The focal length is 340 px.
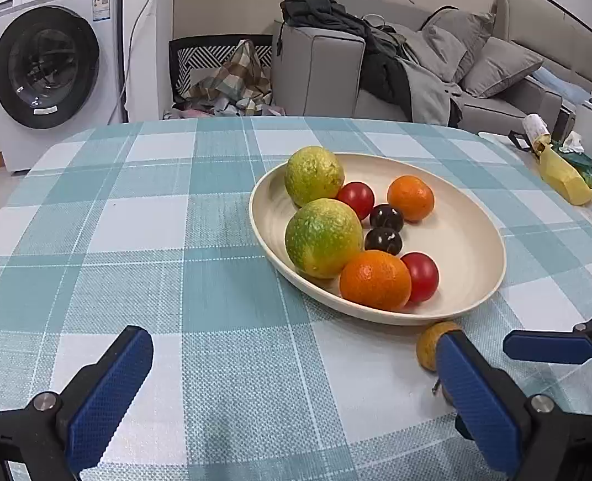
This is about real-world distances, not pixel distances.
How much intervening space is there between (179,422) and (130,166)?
314mm

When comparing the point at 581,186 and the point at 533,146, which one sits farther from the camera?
the point at 533,146

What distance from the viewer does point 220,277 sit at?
24.9 centimetres

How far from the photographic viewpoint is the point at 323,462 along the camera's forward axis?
151mm

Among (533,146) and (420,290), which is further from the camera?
(533,146)

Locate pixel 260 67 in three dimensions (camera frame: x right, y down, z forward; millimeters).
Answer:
(-201, -998, 1772)

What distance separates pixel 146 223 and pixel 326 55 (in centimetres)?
107.5

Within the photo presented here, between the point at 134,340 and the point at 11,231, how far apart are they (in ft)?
0.940

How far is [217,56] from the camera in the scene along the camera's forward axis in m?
1.710

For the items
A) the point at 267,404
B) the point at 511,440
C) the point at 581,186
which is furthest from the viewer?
the point at 581,186

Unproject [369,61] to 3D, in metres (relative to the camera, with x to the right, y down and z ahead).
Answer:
(0.289, -0.696, 1.174)

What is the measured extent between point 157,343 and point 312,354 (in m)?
0.099

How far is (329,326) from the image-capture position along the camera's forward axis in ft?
0.737

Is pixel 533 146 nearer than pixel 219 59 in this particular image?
Yes

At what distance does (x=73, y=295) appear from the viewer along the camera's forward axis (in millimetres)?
213

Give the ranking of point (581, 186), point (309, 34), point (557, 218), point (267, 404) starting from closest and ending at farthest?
point (267, 404) < point (557, 218) < point (581, 186) < point (309, 34)

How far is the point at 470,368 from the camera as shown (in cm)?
8.5

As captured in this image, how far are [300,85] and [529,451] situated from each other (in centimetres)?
137.9

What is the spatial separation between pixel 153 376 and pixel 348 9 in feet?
6.305

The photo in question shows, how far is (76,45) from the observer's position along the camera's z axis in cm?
99.4

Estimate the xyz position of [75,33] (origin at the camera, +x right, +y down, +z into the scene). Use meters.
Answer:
(-0.887, -0.826, 0.959)

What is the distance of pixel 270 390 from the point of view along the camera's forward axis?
18.4 centimetres

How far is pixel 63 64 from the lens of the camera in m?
1.058
